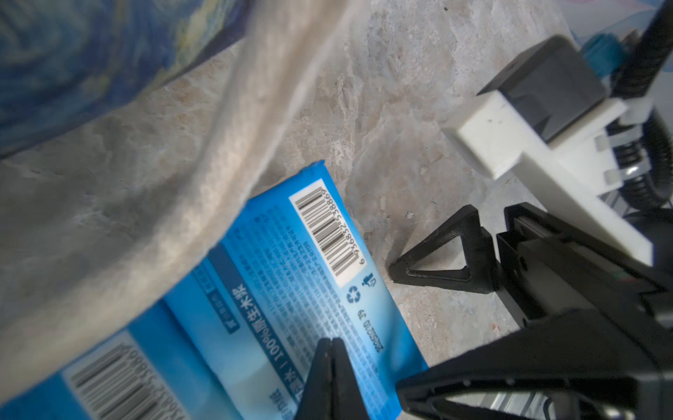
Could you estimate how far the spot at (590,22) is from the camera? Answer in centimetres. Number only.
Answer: 34.2
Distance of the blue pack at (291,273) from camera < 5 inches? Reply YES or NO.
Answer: YES
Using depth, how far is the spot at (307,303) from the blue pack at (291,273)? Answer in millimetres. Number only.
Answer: 14
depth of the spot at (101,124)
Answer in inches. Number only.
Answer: 5.4
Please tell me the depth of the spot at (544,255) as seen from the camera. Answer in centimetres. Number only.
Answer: 11.8
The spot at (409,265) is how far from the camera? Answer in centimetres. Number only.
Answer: 19.2
